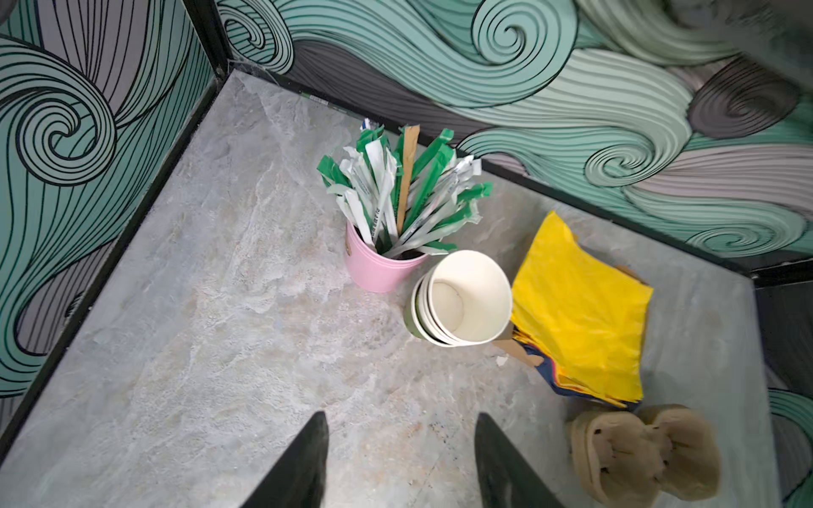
**Would a leftward move of the gripper carry it toward the pink cup at pixel (377, 272)?**
Yes

**Based on this camera view, which vertical direction (down or up) increases the gripper's clearance from the thin tan stick at pixel (410, 133)?**
Down

**In camera terms, the target is the pink cup at pixel (377, 272): what left/right, up/down and forward/back move should the thin tan stick at pixel (410, 133) make to get there? No need to be exact.**
Left by 1 in, then down by 5 in, then forward by 3 in

